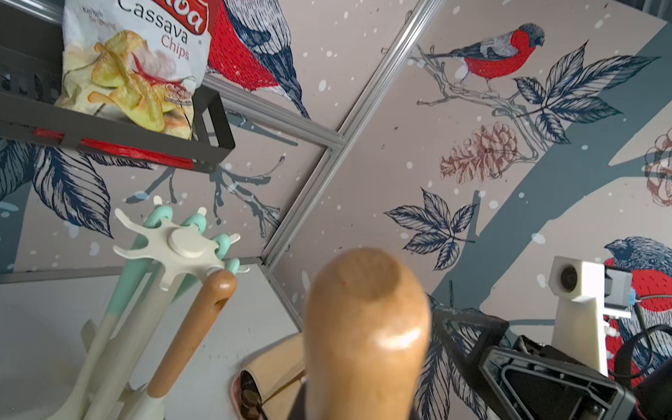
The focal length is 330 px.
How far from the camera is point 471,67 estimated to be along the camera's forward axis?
72.5cm

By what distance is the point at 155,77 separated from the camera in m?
0.424

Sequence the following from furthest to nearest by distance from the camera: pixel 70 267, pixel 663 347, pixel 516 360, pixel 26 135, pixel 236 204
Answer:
pixel 236 204
pixel 70 267
pixel 663 347
pixel 26 135
pixel 516 360

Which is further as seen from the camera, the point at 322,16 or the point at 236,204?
the point at 236,204

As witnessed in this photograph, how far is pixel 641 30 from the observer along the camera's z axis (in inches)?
21.76

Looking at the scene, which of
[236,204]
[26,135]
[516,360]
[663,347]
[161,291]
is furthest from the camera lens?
[236,204]

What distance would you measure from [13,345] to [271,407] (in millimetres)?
412

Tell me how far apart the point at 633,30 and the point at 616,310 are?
0.577m

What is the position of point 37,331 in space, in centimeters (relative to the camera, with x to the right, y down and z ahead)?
(-46.2, 17.7, 53.4)

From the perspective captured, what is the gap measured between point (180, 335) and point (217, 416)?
0.435 meters

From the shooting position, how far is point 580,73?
1.980ft

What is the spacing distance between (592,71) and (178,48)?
69.9 centimetres

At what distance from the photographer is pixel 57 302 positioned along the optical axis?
0.583 meters

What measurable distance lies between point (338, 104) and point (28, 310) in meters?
0.709

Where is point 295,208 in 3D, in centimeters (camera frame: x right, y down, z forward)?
(-11.7, -0.5, 99.1)

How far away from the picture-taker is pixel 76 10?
0.375 metres

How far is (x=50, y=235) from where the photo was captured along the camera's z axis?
0.617 m

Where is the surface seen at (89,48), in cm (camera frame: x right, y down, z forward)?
(-28.6, -17.6, 39.3)

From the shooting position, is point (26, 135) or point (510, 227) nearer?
point (26, 135)

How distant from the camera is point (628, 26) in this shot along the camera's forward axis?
56.4 centimetres

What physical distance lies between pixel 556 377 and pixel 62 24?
583 millimetres

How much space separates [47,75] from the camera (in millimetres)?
417

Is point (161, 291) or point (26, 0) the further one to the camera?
point (26, 0)
